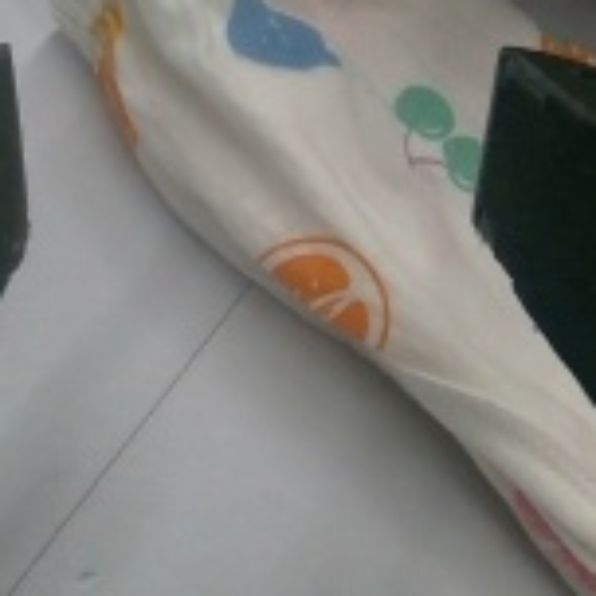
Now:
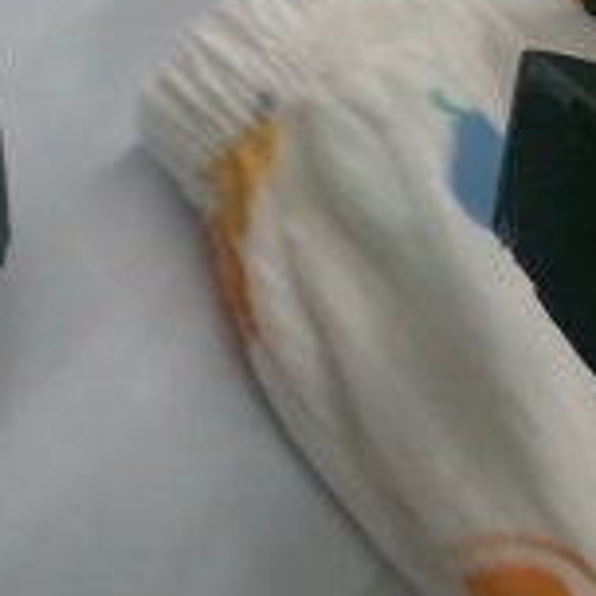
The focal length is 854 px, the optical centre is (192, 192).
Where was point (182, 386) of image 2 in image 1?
[92, 181]
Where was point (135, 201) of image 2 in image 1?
[48, 70]
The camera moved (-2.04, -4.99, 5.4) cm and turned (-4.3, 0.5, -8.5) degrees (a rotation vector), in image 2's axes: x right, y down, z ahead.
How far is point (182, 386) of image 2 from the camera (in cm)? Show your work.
In image 1: (92, 181)
Lens distortion: small
Corrected for the turn = (92, 181) rotated by (4.3, -0.5, 8.5) degrees = (92, 102)
Parallax in y = 102 − 386 = -284 px
Pixels from centre = 102 − 192 = -90 px
Depth = (focal length × move down − pixels from centre × move ahead) ÷ parallax = (854 × (-4.99) − (-90) × 5.4) ÷ (-284) = (-4261.46 − (-486)) ÷ (-284) = -3775.46 ÷ (-284) = 13.3 cm
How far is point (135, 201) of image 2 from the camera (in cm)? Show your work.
In image 1: (48, 70)
Lens distortion: small
Corrected for the turn = (48, 70) rotated by (4.3, -0.5, 8.5) degrees = (63, -17)
Parallax in y = -17 − 201 = -218 px
Pixels from centre = -17 − 192 = -209 px
Depth = (focal length × move down − pixels from centre × move ahead) ÷ parallax = (854 × (-4.99) − (-209) × 5.4) ÷ (-218) = (-4261.46 − (-1128.6)) ÷ (-218) = -3132.86 ÷ (-218) = 14.4 cm
